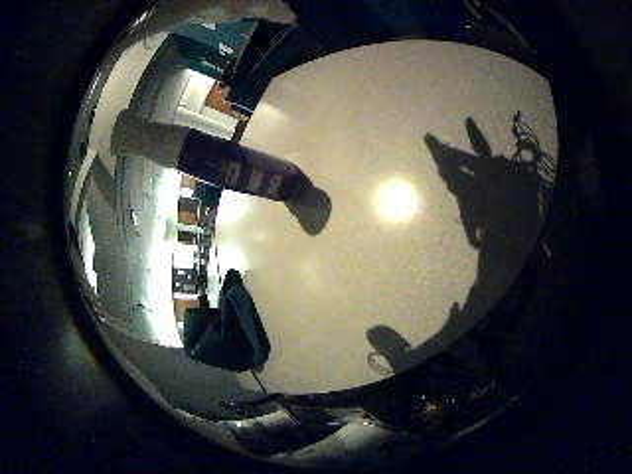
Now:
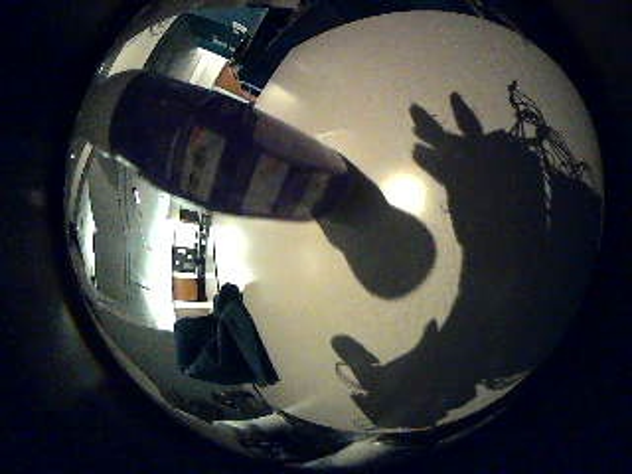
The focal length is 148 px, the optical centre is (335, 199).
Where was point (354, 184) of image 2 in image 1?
[301, 182]
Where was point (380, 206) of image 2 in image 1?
[311, 190]
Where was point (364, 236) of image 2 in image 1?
[305, 206]
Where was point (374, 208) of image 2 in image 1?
[308, 192]
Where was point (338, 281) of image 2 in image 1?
[295, 234]
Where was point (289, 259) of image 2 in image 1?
[273, 233]
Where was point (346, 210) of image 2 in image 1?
[298, 196]
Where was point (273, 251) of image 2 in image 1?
[264, 233]
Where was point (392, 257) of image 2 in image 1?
[315, 213]
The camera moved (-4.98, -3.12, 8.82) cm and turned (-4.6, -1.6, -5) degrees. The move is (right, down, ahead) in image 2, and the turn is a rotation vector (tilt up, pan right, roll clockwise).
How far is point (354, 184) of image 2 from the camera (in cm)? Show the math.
Same point in image 1: (301, 182)
Lens distortion: small
Without the rotation = (301, 182) rotated by (4.6, 1.6, 5) degrees = (307, 167)
Parallax in x = 307 - 354 = -47 px
Pixels from centre = 307 - 335 = -28 px
Depth = (focal length · move right - pixels from centre · move ahead) / parallax = (148 · (-4.98) - (-28) · 8.82) / (-47) = (-737.04 - (-246.96)) / (-47) = -490.08 / (-47) = 10.4 cm
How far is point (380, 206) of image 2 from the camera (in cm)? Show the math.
Same point in image 1: (311, 190)
Lens distortion: small
Without the rotation = (311, 190) rotated by (4.6, 1.6, 5) degrees = (316, 176)
Parallax in x = 316 - 380 = -64 px
Pixels from centre = 316 - 335 = -19 px
Depth = (focal length · move right - pixels from centre · move ahead) / parallax = (148 · (-4.98) - (-19) · 8.82) / (-64) = (-737.04 - (-167.58)) / (-64) = -569.46 / (-64) = 8.9 cm
